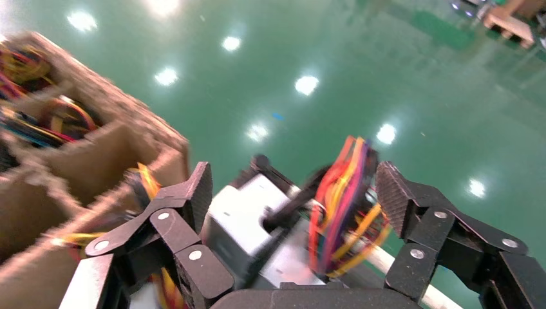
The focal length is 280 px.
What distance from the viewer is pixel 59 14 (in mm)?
1914

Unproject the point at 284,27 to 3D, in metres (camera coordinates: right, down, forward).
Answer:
(0.097, -1.283, 2.756)

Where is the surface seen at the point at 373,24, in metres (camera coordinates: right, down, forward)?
(1.224, -1.648, 3.461)

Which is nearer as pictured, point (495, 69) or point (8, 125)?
point (8, 125)

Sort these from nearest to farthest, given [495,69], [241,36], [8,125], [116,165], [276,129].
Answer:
[8,125], [116,165], [276,129], [241,36], [495,69]

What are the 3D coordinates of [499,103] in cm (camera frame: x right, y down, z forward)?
(244.1, -58.4, 302.5)

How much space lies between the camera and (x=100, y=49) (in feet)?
5.976

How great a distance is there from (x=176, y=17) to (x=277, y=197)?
2448 mm

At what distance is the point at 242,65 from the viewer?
2162 millimetres

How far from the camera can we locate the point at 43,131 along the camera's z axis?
28.4 centimetres

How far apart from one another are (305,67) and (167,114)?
4.188 ft

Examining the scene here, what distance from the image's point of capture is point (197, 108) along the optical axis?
1.757 meters

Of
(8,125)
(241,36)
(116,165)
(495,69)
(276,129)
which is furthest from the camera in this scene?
(495,69)

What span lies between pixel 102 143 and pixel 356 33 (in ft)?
10.961

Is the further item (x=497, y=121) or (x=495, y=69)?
(x=495, y=69)

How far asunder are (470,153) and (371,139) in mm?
921

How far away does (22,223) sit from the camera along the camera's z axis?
286 millimetres

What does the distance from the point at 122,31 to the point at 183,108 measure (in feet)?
2.779

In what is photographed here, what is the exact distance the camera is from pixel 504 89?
3328 mm

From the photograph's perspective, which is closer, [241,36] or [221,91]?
[221,91]

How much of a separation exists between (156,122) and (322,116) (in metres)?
1.827

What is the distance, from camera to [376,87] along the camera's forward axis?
8.280 ft

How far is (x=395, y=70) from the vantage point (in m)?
2.850
